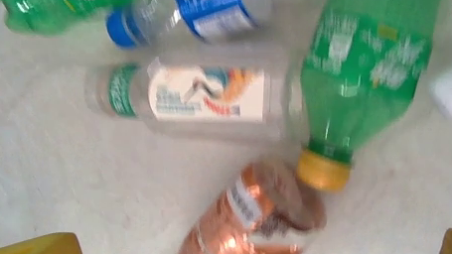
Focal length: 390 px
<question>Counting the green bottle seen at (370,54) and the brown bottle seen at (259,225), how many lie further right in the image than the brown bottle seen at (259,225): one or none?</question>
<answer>One</answer>
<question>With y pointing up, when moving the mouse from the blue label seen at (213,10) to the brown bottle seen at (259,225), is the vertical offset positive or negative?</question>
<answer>Negative</answer>
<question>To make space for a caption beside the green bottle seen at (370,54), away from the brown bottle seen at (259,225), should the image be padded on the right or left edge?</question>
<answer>Right</answer>
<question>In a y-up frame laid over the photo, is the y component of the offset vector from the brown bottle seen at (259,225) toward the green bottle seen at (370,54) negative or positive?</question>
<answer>Positive</answer>
